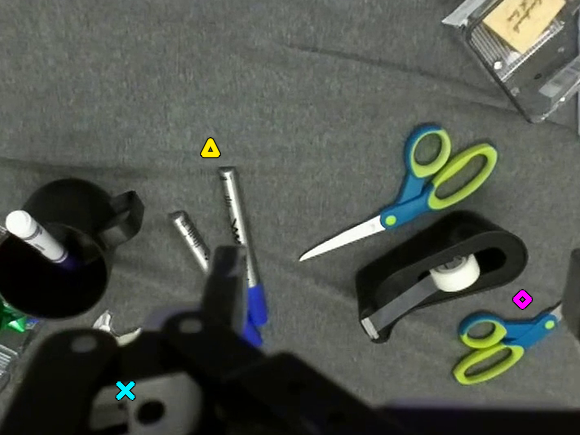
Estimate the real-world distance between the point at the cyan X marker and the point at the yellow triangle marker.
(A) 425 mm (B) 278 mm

(A)

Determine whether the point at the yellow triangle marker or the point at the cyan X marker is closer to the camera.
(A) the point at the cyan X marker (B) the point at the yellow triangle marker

(A)

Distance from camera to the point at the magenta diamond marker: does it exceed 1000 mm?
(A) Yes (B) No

(B)

